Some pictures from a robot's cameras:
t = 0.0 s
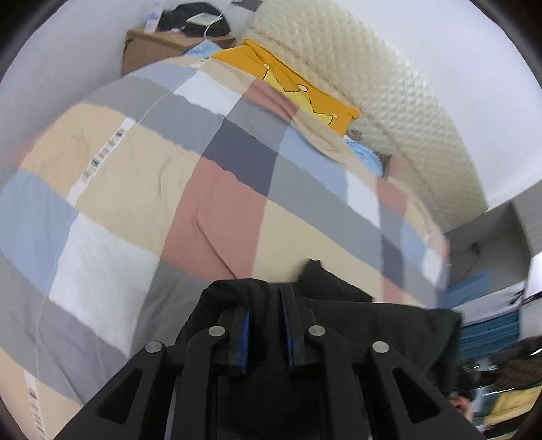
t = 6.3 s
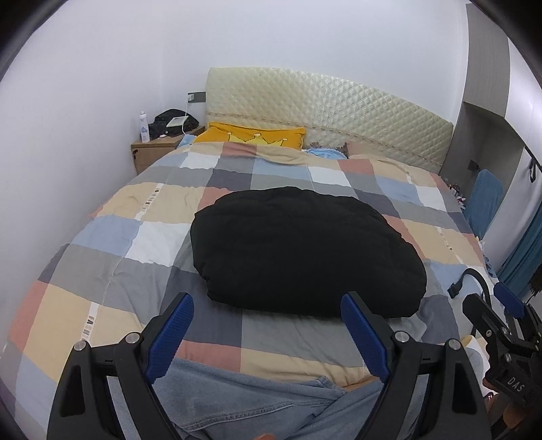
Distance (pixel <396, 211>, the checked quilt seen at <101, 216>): 118.3 centimetres.
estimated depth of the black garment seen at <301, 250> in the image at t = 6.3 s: 37.8 centimetres.
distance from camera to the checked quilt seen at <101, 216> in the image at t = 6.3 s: 58.2 centimetres.
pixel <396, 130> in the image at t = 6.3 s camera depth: 103.3 centimetres.
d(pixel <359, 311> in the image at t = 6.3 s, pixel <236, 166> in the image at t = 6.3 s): 91.3 centimetres.
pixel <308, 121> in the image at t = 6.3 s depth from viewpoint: 115.5 centimetres.
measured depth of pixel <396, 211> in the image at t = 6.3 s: 77.7 centimetres.
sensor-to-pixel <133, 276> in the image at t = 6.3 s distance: 43.3 centimetres.
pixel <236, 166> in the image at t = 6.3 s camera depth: 90.9 centimetres.
